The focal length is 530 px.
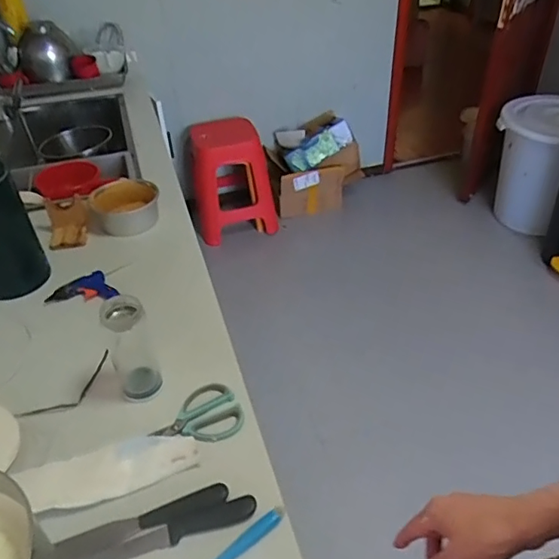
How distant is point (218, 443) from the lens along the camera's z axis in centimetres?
78.3

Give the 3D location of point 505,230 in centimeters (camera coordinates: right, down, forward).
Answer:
(109.8, -23.6, 256.0)

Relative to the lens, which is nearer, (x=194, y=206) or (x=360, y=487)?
(x=360, y=487)

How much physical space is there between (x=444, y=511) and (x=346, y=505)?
149.5cm

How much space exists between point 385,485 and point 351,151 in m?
1.605

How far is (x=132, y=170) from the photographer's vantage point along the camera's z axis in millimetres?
1496

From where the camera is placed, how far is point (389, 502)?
75.14 inches

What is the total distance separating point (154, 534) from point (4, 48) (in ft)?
6.449

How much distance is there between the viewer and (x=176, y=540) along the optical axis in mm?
691

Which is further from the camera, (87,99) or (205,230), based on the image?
(205,230)

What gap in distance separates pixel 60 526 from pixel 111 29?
1967 millimetres

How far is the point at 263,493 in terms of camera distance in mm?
739

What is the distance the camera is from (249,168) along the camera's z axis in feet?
8.083

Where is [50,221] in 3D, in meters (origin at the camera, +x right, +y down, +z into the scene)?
(-0.548, -0.138, 1.266)

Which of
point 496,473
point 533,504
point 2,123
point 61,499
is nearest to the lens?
point 533,504

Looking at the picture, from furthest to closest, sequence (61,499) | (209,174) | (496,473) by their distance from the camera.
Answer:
(209,174) > (496,473) > (61,499)

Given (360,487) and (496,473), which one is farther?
(496,473)

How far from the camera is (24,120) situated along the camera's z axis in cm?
193.9

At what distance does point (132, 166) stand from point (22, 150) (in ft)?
2.140

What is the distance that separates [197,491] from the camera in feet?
2.412

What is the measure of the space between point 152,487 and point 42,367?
38.4 centimetres

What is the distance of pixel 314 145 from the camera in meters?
2.546

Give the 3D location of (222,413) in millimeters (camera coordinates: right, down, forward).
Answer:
(-91, 215, 844)
